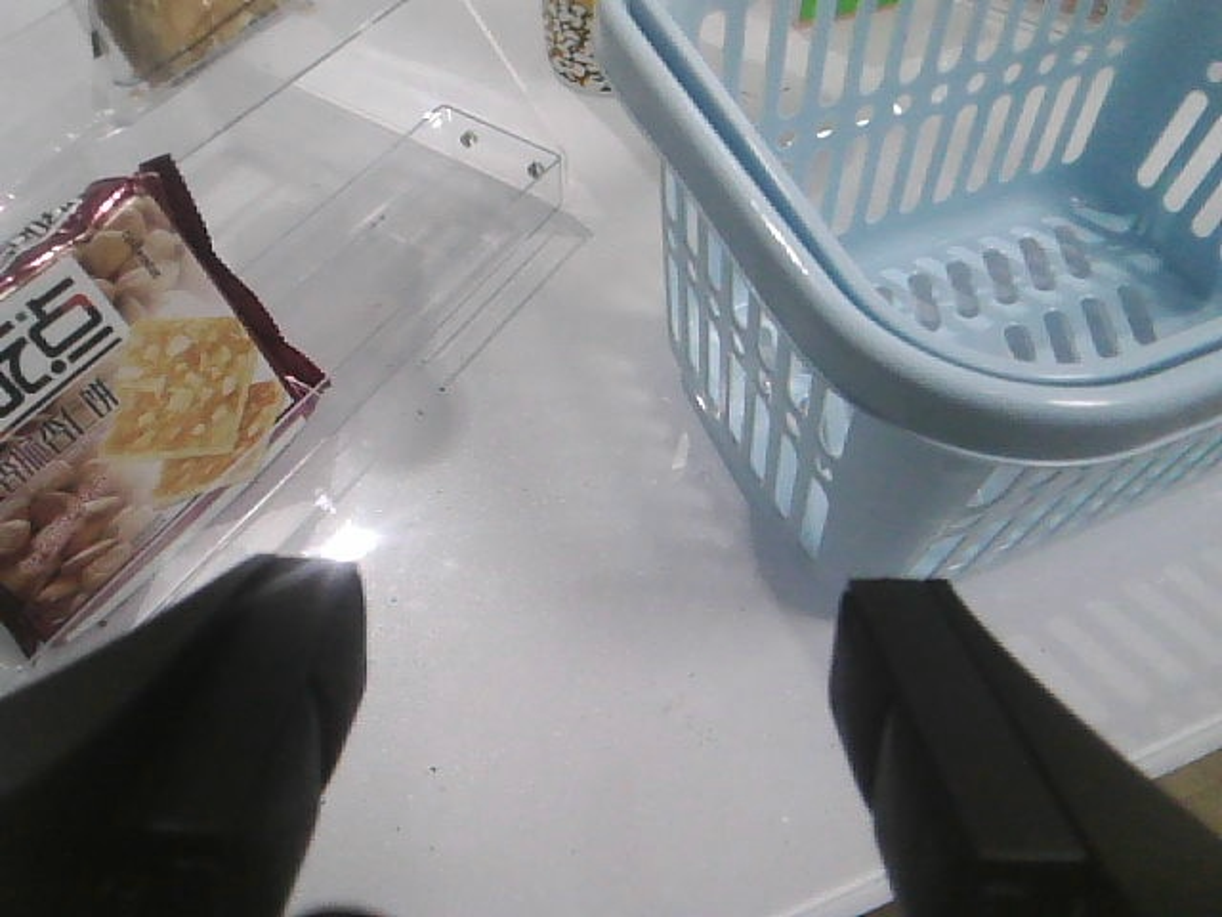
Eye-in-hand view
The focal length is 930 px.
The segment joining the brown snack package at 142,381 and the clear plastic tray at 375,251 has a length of 0.171 m.
